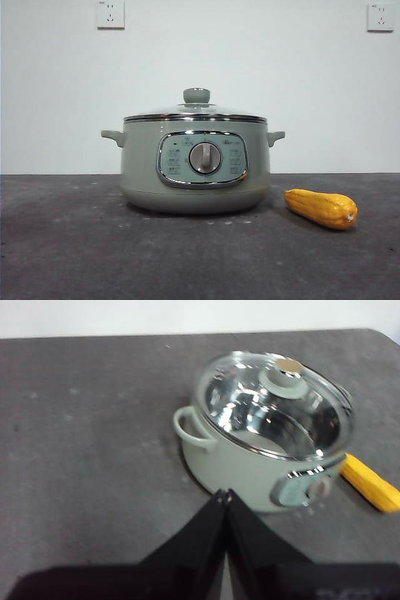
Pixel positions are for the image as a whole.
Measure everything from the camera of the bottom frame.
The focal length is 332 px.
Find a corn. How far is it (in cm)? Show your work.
Position in the image: (371, 482)
Opposite edges: (363, 496), (379, 475)
Span in the image = sqrt((379 - 363)^2 + (496 - 475)^2) = 26 px
True span ≈ 4.3 cm
Distance = focal length * true span / span in the image = 332 * 4.3 / 26 = 54.9 cm
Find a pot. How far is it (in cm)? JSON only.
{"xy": [268, 440], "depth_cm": 59.9}
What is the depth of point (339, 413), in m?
0.51
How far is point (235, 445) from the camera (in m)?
0.40
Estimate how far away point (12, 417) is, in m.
0.54
